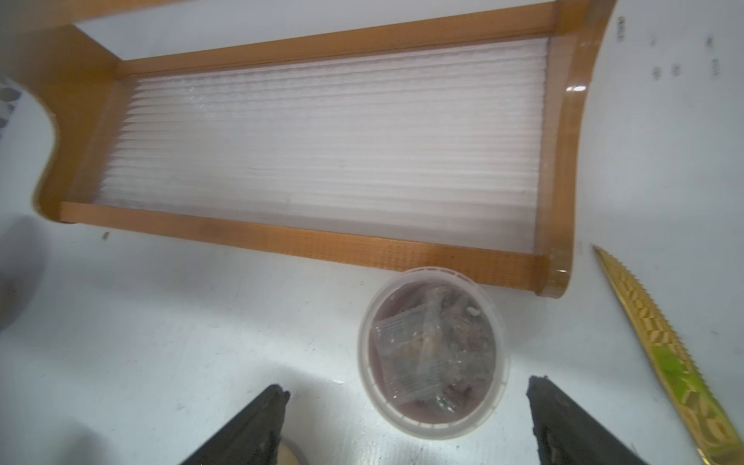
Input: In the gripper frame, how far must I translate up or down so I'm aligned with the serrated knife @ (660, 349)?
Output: 3.1 cm down
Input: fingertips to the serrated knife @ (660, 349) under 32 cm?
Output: yes
